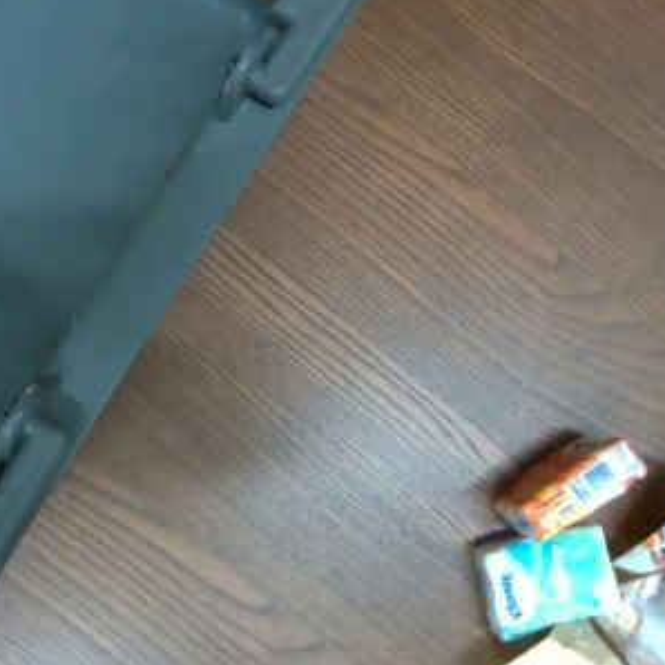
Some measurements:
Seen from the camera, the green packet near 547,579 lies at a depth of 42.5 centimeters.
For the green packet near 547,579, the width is 4.8 centimeters.
